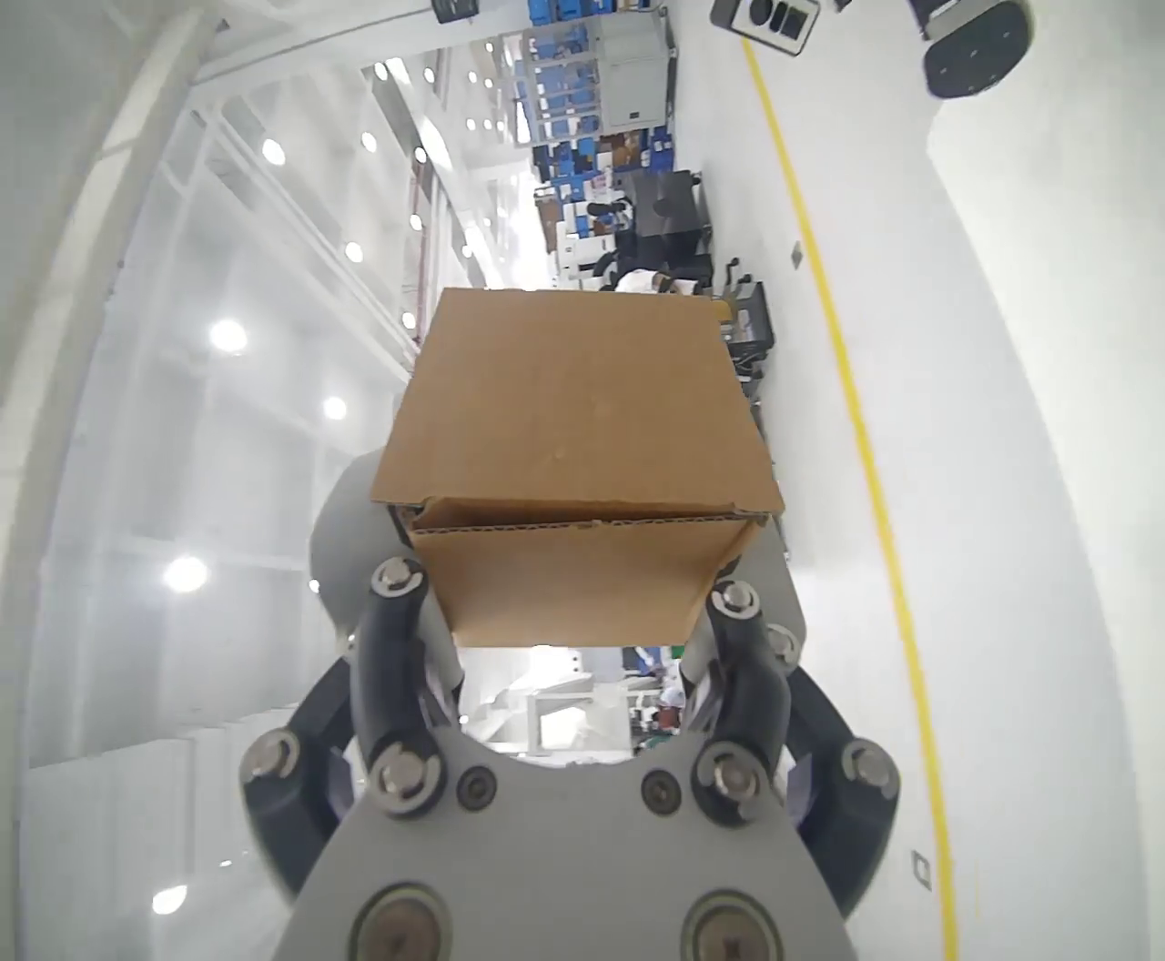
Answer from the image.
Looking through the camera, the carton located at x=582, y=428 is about 9.7 cm away.
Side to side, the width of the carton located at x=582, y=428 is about 8.3 cm.
